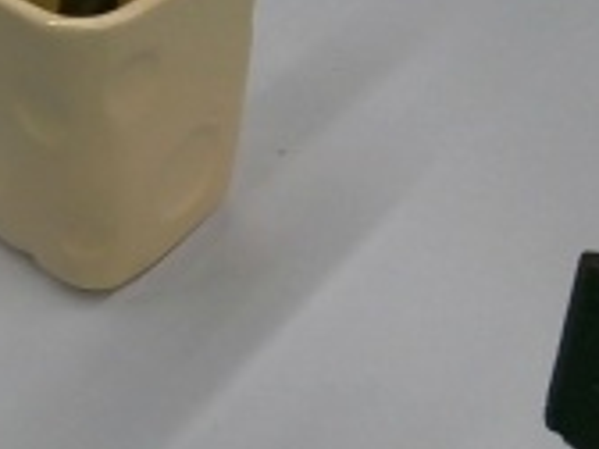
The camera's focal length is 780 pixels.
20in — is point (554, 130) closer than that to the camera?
yes

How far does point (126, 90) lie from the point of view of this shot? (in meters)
roughly 0.196m

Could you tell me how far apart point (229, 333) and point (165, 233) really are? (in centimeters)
roughly 4.0cm

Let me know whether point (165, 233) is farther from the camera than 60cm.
no

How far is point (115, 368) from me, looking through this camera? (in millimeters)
roughly 241mm

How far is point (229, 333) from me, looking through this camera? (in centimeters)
roughly 25.8cm

